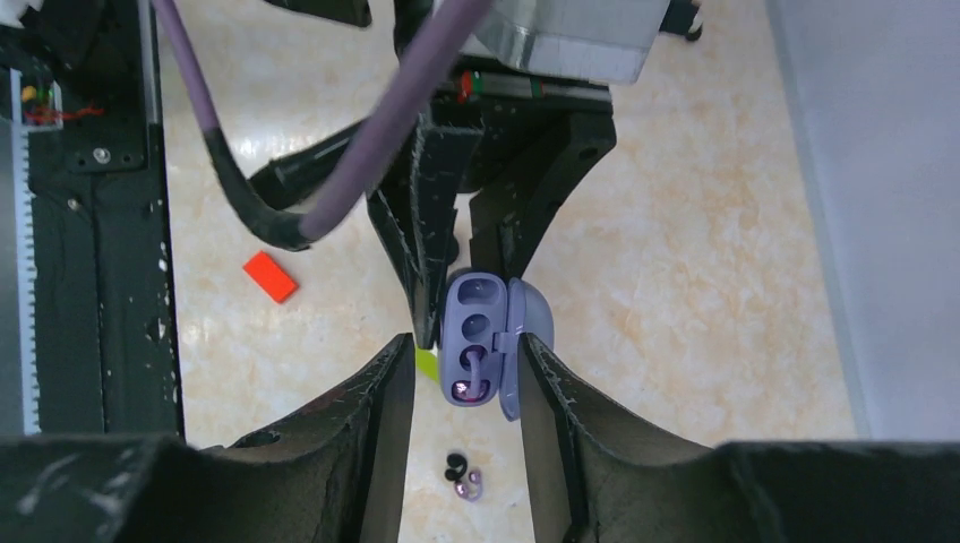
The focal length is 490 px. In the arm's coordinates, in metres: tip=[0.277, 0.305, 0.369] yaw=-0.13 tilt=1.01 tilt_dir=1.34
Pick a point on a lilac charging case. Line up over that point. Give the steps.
Lilac charging case: at (491, 311)
Spot straight below the gripper: (447, 341)
Gap right in the image ≈ 0.018 m
Gap up in the image ≈ 0.013 m
Image right, in the arm's axes = (cos(yaw), sin(yaw)) = (cos(-0.13), sin(-0.13)) = (0.992, -0.130)
Image up, in the arm's axes = (-sin(yaw), cos(yaw)) = (0.130, 0.992)
Move = gap right × image right + gap up × image up = 0.018 × (0.992, -0.130) + 0.013 × (0.130, 0.992) = (0.020, 0.011) m
New position = tip + move = (0.277, 0.305) + (0.020, 0.011) = (0.297, 0.316) m
Distance to move = √(0.020² + 0.011²) = 0.023 m
Lined up before the move (within 0.02 m)? 0.023 ≥ 0.02, so no
